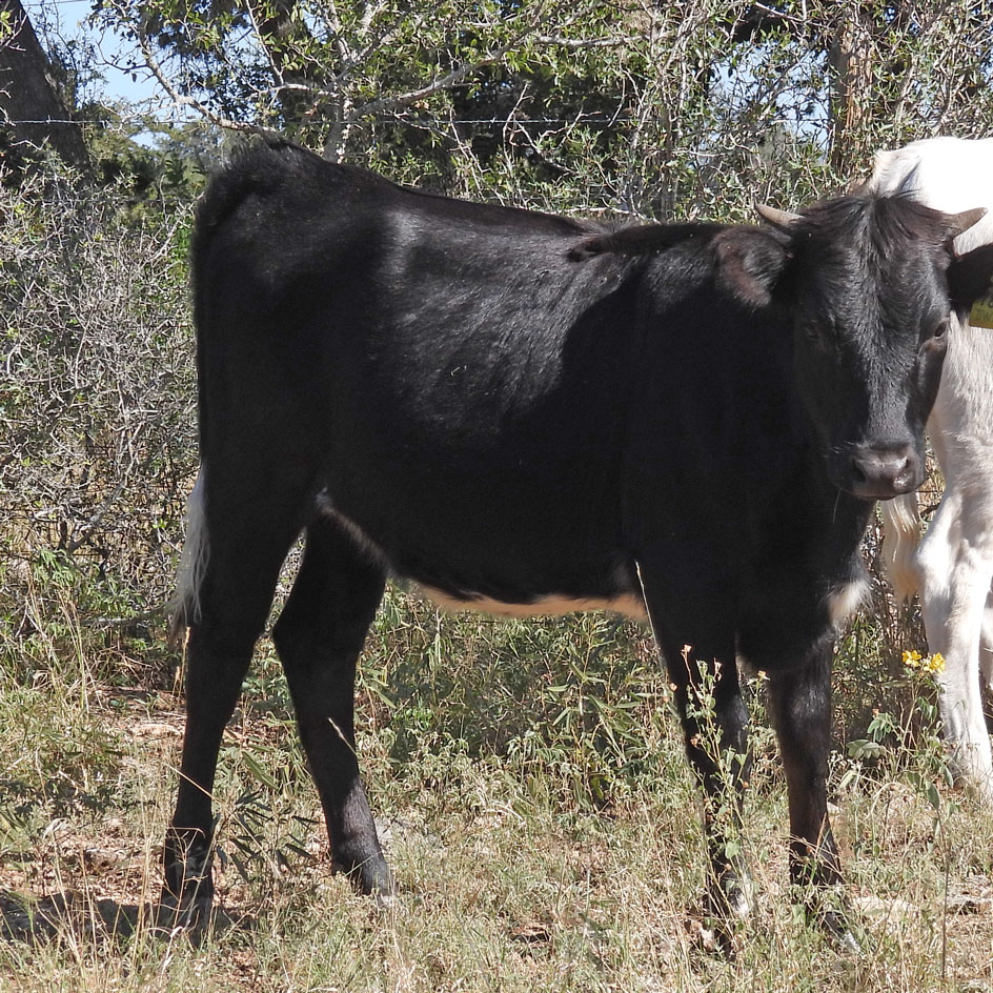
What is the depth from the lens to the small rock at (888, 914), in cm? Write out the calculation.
Edges: (851, 904), (917, 911)
True span across the view ≈ 16.1 cm
Span in the image = √((917 − 851)² + (911 − 904)²) = 66 px
Focal length ≈ 2750 px
Depth = focal length × true span ÷ span in the image = 2750 × 16.1 ÷ 66 = 670.8 cm
